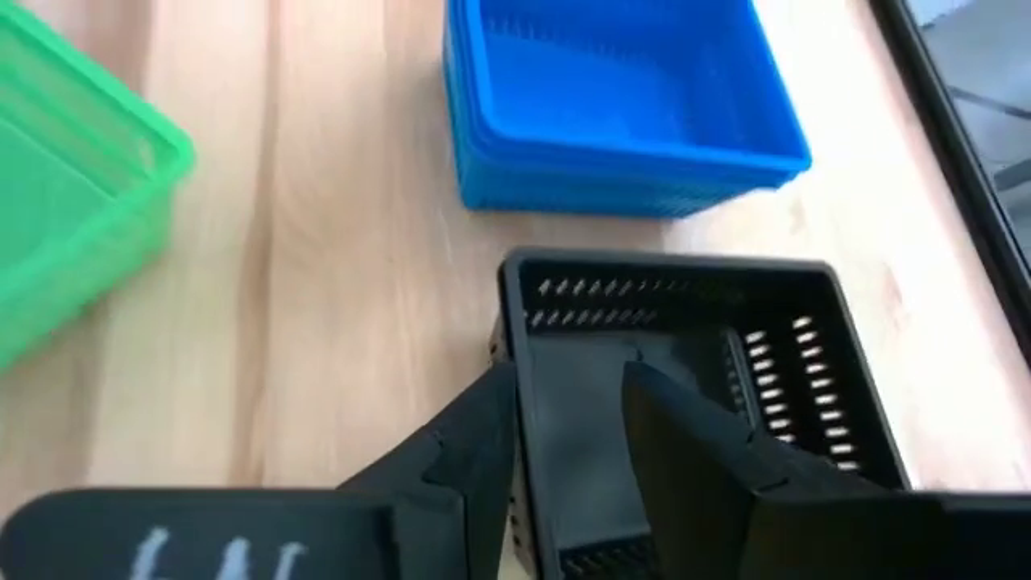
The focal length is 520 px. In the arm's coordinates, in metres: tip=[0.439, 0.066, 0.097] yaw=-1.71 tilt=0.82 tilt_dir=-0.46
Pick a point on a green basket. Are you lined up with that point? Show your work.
Green basket: pixel (94, 153)
Where the gripper would land, going straight down: (455, 440)
Offset right in the image ≈ -0.125 m
Offset up in the image ≈ 0.074 m
Image right, in the arm's axes = (cos(yaw), sin(yaw)) = (cos(-1.71), sin(-1.71)) = (-0.139, -0.990)
Image up, in the arm's axes = (-sin(yaw), cos(yaw)) = (0.990, -0.139)
Move = offset right × image right + offset up × image up = -0.125 × (-0.139, -0.990) + 0.074 × (0.990, -0.139) = (0.091, 0.113) m
Target = tip + move = (0.439, 0.066) + (0.091, 0.113) = (0.530, 0.179) m
Distance to move = √(0.091² + 0.113²) = 0.145 m
Lined up (within 0.02 m)? 0.145 ≥ 0.02, so no
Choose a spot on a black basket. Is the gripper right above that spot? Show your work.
Black basket: pixel (735, 323)
Where the gripper would land, going straight down: (455, 440)
Offset right in the image ≈ 0.129 m
Offset up in the image ≈ 0.058 m
Image right, in the arm's axes = (cos(yaw), sin(yaw)) = (cos(-1.71), sin(-1.71)) = (-0.139, -0.990)
Image up, in the arm's axes = (-sin(yaw), cos(yaw)) = (0.990, -0.139)
Move = offset right × image right + offset up × image up = 0.129 × (-0.139, -0.990) + 0.058 × (0.990, -0.139) = (0.039, -0.136) m
Target = tip + move = (0.439, 0.066) + (0.039, -0.136) = (0.478, -0.070) m
Distance to move = √(0.039² + (-0.136)²) = 0.141 m
Lined up (within 0.02 m)? 0.141 ≥ 0.02, so no
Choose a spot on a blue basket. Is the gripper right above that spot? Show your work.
Blue basket: pixel (624, 115)
Where the gripper would land, going straight down: (455, 440)
Offset right in the image ≈ 0.081 m
Offset up in the image ≈ 0.171 m
Image right, in the arm's axes = (cos(yaw), sin(yaw)) = (cos(-1.71), sin(-1.71)) = (-0.139, -0.990)
Image up, in the arm's axes = (-sin(yaw), cos(yaw)) = (0.990, -0.139)
Move = offset right × image right + offset up × image up = 0.081 × (-0.139, -0.990) + 0.171 × (0.990, -0.139) = (0.158, -0.104) m
Target = tip + move = (0.439, 0.066) + (0.158, -0.104) = (0.597, -0.038) m
Distance to move = √(0.158² + (-0.104)²) = 0.189 m
Lined up (within 0.02 m)? 0.189 ≥ 0.02, so no
